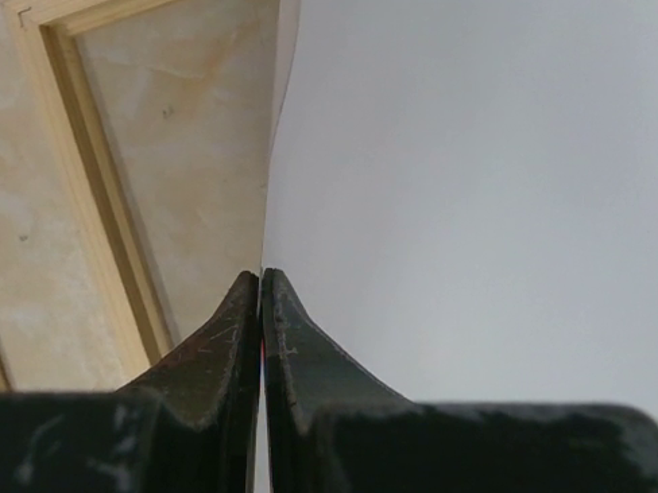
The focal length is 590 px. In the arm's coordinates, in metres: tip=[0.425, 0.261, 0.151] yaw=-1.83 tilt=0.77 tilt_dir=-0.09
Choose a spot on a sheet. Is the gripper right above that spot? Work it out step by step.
Sheet: pixel (542, 143)
Where the gripper would land: (306, 217)
Offset right in the image ≈ 0.100 m
Offset up in the image ≈ 0.035 m
Image right, in the arm's axes = (cos(yaw), sin(yaw)) = (cos(-1.83), sin(-1.83)) = (-0.256, -0.967)
Image up, in the arm's axes = (-sin(yaw), cos(yaw)) = (0.967, -0.256)
Move = offset right × image right + offset up × image up = 0.100 × (-0.256, -0.967) + 0.035 × (0.967, -0.256) = (0.008, -0.106) m
Goal = tip + move = (0.425, 0.261) + (0.008, -0.106) = (0.433, 0.155) m
Length of the move = √(0.008² + (-0.106)²) = 0.106 m
Lined up (within 0.02 m)? 0.106 ≥ 0.02, so no
